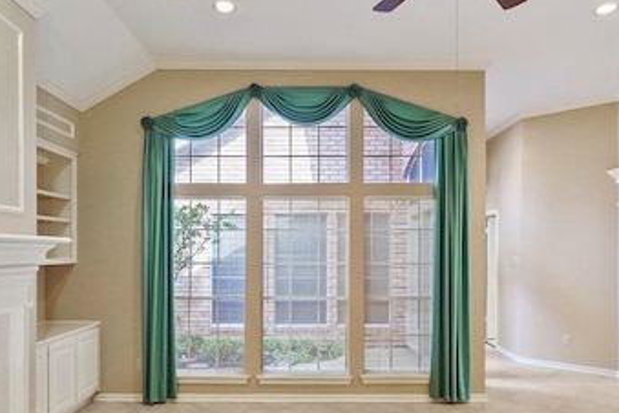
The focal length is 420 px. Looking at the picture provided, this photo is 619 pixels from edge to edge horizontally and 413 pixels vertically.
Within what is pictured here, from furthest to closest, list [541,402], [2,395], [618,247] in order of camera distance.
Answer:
[618,247] → [541,402] → [2,395]

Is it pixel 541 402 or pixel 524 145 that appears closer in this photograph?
pixel 541 402

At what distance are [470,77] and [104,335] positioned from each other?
443 centimetres

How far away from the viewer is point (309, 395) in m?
3.95

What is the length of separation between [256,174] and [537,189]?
387cm

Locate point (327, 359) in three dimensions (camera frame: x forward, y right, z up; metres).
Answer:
(4.05, 0.18, -1.58)

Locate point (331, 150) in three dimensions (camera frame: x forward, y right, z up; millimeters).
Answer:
(4353, 221, 514)

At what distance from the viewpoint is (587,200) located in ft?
17.3

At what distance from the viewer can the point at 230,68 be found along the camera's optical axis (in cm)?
436

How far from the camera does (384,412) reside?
3.67 m

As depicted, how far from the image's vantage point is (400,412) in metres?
3.66

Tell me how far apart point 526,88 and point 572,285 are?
252 cm

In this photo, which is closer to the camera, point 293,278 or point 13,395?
point 13,395

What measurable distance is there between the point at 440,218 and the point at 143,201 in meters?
2.90

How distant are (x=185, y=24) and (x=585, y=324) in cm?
555

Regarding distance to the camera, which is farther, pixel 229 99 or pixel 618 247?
pixel 618 247

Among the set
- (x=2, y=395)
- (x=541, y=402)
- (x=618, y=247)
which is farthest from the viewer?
(x=618, y=247)

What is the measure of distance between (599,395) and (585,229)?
207 cm

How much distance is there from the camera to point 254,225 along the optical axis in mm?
4180

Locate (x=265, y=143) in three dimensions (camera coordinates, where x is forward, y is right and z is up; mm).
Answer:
(4344, -442, 584)

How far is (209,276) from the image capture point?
414cm

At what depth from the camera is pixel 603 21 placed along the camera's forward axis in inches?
143

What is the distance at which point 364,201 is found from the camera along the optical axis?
4225 mm
